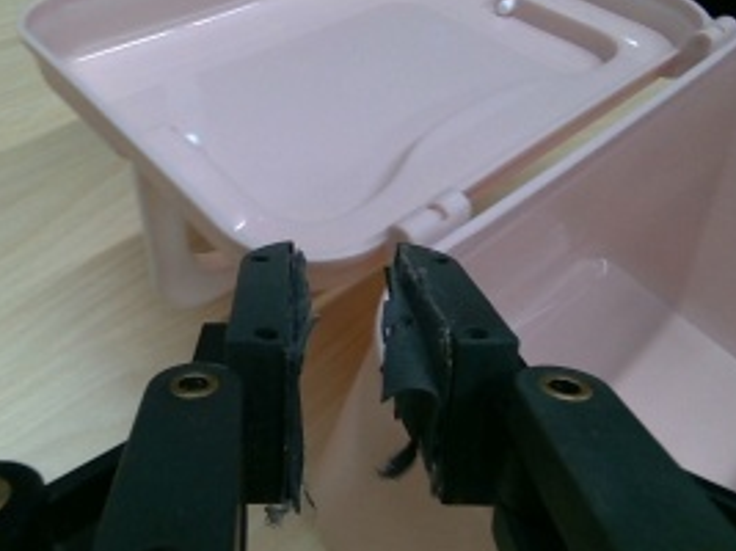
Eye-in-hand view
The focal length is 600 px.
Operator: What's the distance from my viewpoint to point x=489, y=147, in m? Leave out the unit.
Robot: 0.186
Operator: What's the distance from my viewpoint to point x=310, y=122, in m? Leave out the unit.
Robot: 0.205
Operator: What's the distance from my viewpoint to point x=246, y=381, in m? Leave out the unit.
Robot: 0.078
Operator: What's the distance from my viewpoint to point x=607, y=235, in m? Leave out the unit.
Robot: 0.307
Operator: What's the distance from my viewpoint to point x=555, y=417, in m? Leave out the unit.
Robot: 0.069
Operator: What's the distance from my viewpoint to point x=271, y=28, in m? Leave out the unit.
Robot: 0.240
